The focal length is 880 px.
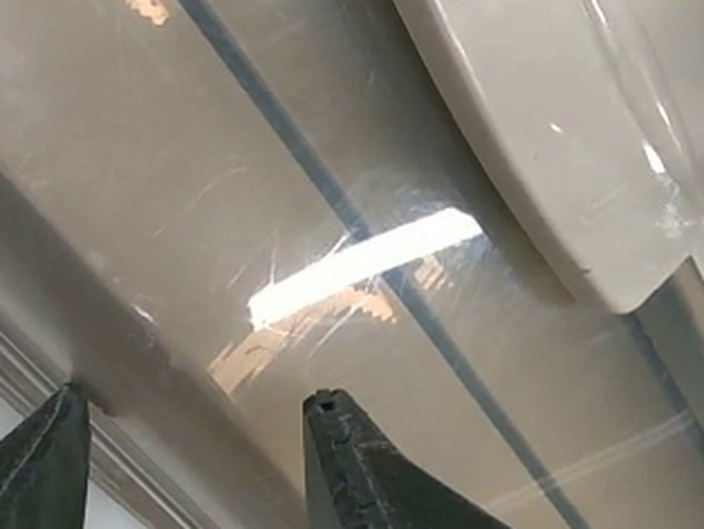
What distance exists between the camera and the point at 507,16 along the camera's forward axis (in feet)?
0.48

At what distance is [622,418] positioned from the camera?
0.641ft

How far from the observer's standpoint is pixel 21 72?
0.378ft

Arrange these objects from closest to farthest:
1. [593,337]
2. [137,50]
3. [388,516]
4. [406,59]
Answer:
[388,516], [137,50], [406,59], [593,337]

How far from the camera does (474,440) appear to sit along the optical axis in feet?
0.57

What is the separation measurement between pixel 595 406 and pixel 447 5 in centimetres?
9.4

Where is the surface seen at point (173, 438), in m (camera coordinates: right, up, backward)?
(-0.030, -0.029, -0.142)

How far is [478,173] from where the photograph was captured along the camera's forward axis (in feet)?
0.53

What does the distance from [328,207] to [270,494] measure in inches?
1.99

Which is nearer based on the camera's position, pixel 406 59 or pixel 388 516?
pixel 388 516

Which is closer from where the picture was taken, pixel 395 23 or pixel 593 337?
pixel 395 23

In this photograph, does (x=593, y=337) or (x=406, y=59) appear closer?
(x=406, y=59)

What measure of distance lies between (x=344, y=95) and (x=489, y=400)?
2.64 inches

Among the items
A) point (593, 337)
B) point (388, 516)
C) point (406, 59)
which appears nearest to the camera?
point (388, 516)

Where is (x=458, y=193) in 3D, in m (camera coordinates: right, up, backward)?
(0.018, 0.012, -0.159)

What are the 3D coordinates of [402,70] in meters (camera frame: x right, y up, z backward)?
(0.008, 0.032, -0.149)

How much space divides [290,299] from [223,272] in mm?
13

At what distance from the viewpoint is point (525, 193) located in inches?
6.16

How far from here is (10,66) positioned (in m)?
0.11

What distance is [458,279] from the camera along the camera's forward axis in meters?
0.16

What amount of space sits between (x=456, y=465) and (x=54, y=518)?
0.302 ft

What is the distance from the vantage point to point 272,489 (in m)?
0.15

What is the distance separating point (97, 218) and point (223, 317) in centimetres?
2.6
